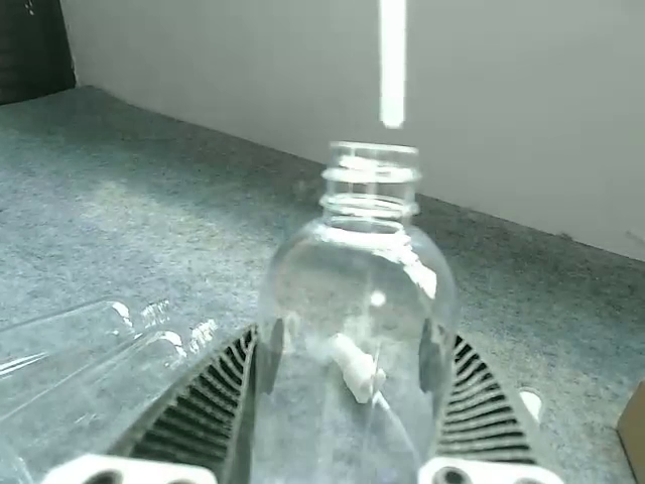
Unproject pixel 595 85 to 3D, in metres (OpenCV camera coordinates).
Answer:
(0.210, -0.127, 0.367)

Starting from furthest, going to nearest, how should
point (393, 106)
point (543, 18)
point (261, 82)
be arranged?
point (261, 82) → point (393, 106) → point (543, 18)

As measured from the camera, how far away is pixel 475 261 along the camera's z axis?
1.262 ft

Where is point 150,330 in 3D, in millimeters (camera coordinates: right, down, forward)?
(-117, 56, 290)

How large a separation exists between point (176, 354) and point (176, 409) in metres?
0.203

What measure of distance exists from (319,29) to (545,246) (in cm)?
30.1

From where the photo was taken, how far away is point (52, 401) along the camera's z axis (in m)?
0.242

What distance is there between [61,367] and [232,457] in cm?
22.8

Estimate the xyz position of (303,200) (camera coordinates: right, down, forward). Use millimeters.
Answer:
(-30, -42, 450)

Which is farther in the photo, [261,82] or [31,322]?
[261,82]

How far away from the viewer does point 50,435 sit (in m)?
0.226

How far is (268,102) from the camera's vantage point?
52.7 cm

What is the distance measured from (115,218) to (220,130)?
0.742 ft

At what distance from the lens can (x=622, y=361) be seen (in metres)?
0.303

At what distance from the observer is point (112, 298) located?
31.1 cm

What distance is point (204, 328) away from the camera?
296 millimetres

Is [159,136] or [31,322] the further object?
[159,136]

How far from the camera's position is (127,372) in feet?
0.859

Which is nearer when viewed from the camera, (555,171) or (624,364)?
(624,364)

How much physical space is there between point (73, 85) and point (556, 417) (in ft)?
2.407

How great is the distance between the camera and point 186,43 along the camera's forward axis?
544mm

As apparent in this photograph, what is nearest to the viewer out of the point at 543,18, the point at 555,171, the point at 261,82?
the point at 543,18

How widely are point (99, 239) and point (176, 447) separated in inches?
13.04
